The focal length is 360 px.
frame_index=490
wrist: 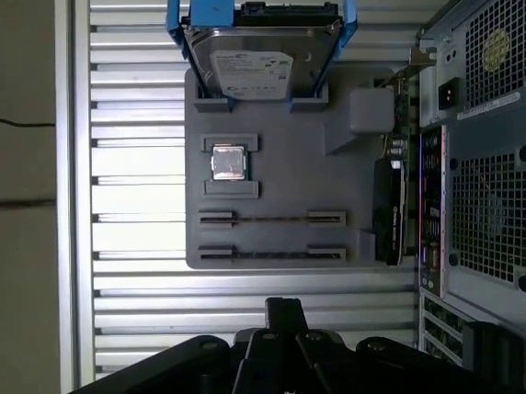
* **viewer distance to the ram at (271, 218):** 37 cm
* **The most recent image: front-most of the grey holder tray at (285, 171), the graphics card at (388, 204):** the graphics card
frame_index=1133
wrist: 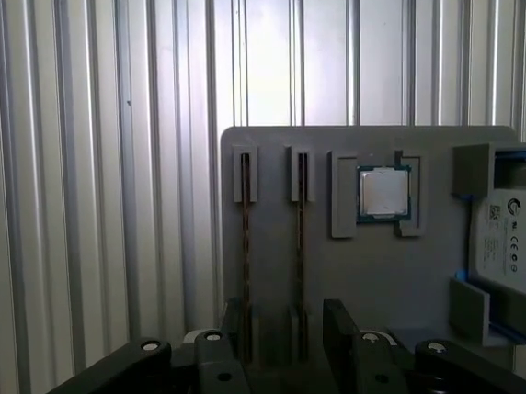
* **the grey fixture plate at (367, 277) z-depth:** 25 cm
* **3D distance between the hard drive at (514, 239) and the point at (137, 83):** 26 cm
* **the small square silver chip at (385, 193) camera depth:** 24 cm
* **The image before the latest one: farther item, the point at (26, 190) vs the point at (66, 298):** the point at (26, 190)
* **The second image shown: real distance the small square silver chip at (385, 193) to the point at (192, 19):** 17 cm
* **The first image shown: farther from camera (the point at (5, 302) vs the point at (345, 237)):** the point at (5, 302)
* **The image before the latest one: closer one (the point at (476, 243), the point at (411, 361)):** the point at (411, 361)
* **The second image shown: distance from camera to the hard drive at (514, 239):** 21 cm
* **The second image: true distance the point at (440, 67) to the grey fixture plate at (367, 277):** 16 cm
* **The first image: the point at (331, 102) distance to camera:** 37 cm
